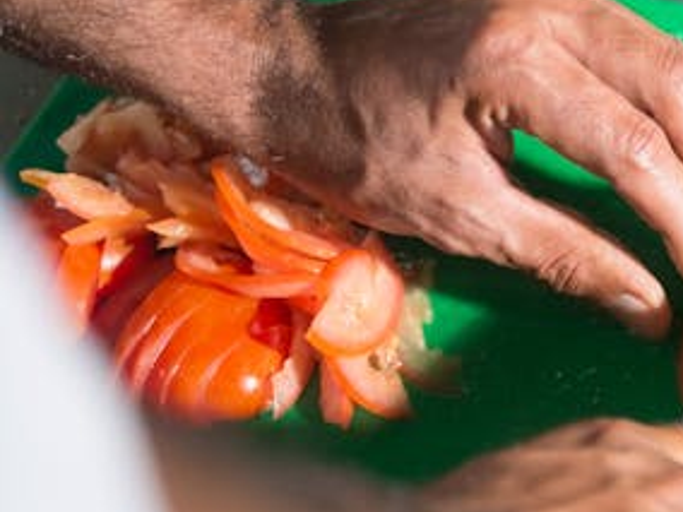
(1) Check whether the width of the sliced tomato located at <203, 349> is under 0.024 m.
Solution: no
